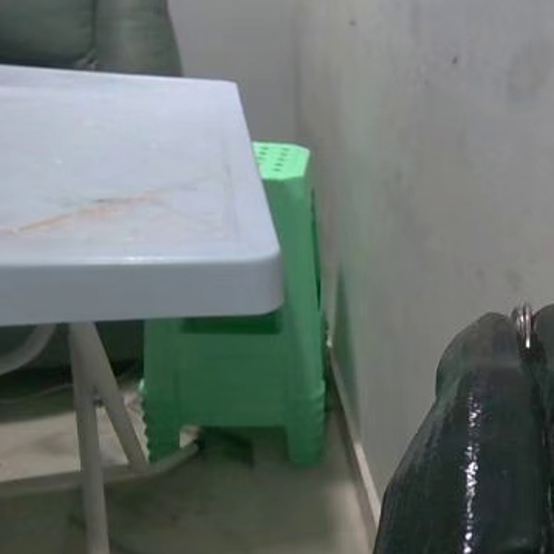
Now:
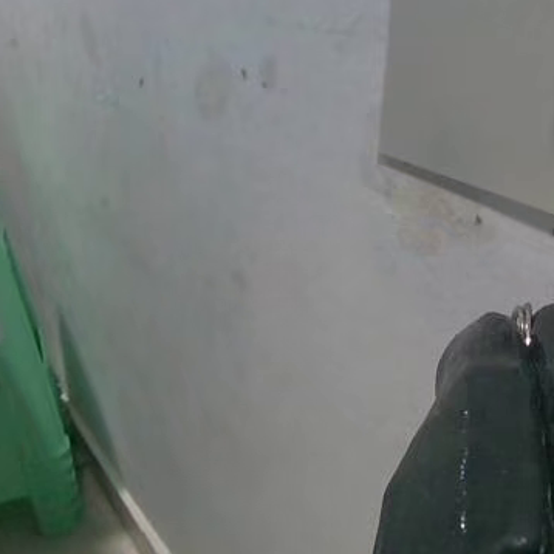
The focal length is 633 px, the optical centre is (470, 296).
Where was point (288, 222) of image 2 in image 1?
out of view
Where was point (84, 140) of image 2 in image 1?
[391, 112]
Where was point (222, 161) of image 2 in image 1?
[522, 150]
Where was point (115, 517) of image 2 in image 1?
[347, 465]
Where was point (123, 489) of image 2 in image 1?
[357, 444]
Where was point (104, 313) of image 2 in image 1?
[375, 279]
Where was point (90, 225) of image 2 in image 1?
[380, 194]
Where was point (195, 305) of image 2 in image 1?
[460, 296]
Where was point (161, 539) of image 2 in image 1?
[381, 504]
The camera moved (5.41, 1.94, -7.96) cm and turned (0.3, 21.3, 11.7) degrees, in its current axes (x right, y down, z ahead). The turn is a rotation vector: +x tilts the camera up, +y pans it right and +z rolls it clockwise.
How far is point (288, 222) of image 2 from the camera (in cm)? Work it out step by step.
Match in image 1: out of view, so can't triangulate
Estimated depth ≈ 49.5 cm
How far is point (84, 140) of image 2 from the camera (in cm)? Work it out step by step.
Match in image 1: (391, 112)
Lens distortion: small
Without the rotation = (391, 112) rotated by (-0.3, -21.3, -11.7) degrees = (86, 139)
Shift in x = 86 - 84 = 2 px, too small to triangulate
Estimated depth ≈ 84.7 cm
